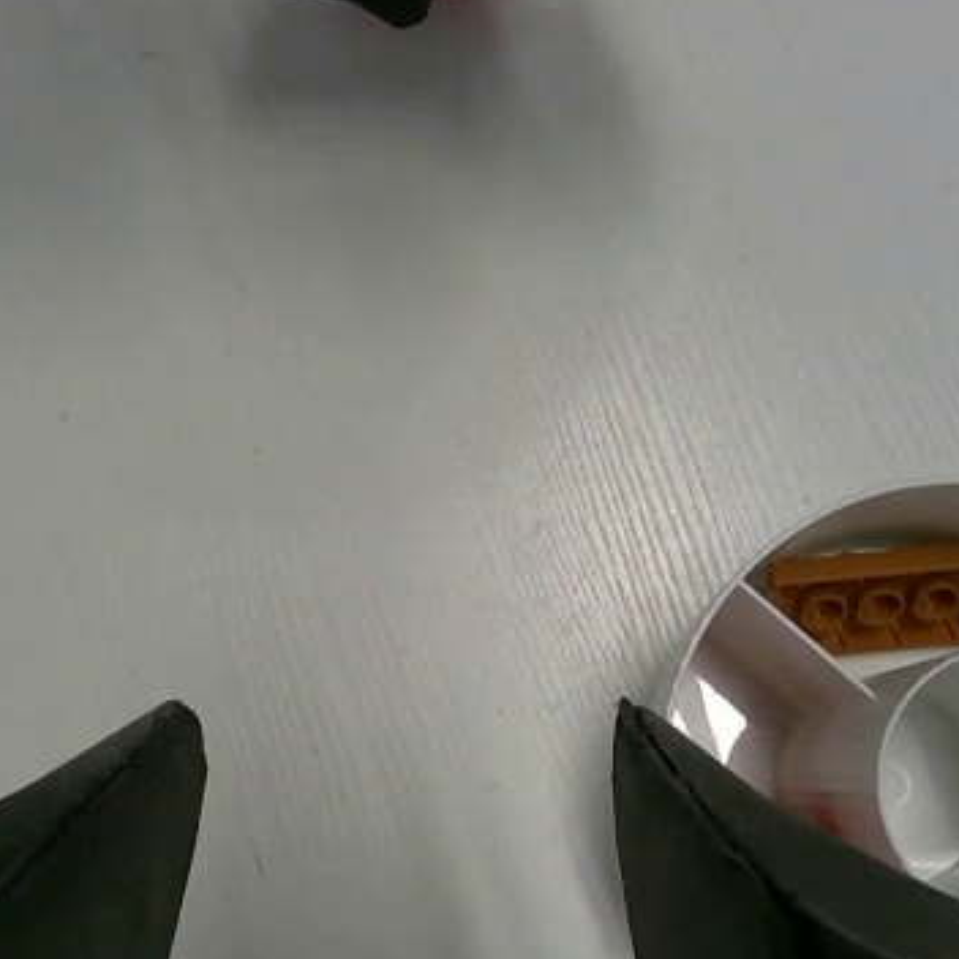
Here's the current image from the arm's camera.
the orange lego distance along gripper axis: 11.5 centimeters
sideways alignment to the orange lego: 13.1 centimeters right
